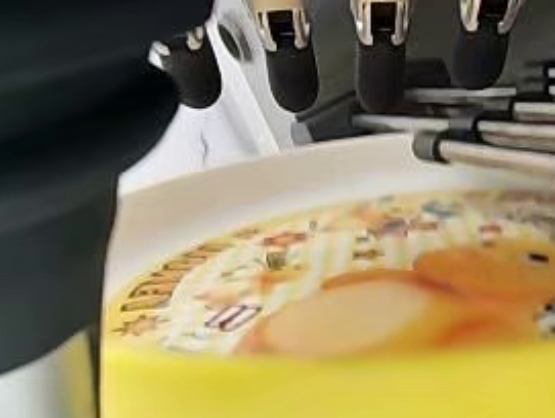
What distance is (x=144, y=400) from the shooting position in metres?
0.128

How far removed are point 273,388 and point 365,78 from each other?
0.365 ft

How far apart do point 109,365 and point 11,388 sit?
7.0cm

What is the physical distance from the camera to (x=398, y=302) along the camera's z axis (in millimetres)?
134

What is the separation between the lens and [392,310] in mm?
132

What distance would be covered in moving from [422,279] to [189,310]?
0.055 metres

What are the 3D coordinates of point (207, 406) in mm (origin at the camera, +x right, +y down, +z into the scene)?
(-12, 35, 121)

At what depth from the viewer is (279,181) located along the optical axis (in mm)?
235

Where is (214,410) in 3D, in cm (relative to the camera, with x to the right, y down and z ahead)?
(-1.1, 3.6, 12.0)

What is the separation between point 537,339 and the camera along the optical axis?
10.5 centimetres

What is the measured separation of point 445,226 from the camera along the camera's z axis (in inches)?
6.80

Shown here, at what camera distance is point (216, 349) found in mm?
130

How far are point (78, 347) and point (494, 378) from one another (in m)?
0.065

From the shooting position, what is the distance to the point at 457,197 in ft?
0.627

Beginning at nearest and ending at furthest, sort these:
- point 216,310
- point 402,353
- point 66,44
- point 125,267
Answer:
point 66,44, point 402,353, point 216,310, point 125,267

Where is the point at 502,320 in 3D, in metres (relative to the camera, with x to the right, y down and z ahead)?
(0.041, 0.021, 0.117)

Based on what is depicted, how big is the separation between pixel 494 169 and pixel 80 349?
5.69 inches

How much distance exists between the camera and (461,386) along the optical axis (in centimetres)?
10.3

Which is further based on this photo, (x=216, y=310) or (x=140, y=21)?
(x=216, y=310)

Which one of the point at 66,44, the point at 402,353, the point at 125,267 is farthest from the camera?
the point at 125,267

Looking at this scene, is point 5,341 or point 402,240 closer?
point 5,341
